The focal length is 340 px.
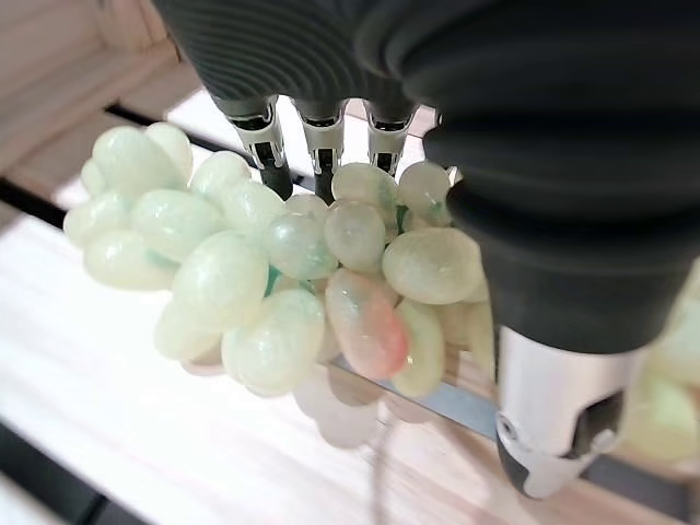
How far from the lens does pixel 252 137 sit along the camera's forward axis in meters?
0.123

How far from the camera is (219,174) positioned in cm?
12.5

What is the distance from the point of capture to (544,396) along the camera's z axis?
6.6cm

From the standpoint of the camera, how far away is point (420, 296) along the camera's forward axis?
0.311 feet

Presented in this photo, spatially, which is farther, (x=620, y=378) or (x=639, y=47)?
(x=620, y=378)

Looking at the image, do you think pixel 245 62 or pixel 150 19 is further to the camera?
pixel 150 19

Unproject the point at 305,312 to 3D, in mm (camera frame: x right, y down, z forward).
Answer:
(-15, 8, 96)

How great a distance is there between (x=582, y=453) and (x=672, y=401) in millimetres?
39

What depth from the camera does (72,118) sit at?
0.185m

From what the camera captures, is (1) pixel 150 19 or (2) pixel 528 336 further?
(1) pixel 150 19

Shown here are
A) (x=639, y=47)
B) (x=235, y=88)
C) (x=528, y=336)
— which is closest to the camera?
(x=639, y=47)

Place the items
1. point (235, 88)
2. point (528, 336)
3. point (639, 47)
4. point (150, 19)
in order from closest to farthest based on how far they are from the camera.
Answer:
1. point (639, 47)
2. point (528, 336)
3. point (235, 88)
4. point (150, 19)

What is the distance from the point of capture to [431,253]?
90 mm

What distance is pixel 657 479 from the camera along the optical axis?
10.2 centimetres

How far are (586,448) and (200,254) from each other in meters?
0.098

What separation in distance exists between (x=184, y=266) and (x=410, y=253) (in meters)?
0.059

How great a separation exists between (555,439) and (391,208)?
77 mm

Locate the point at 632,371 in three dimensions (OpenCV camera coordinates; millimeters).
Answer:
(50, 16, 63)

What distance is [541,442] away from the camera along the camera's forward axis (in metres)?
0.072

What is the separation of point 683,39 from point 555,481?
0.085 m

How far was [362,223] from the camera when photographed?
0.324 feet

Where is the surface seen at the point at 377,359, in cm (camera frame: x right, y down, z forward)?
(0.6, 2.1, 9.3)
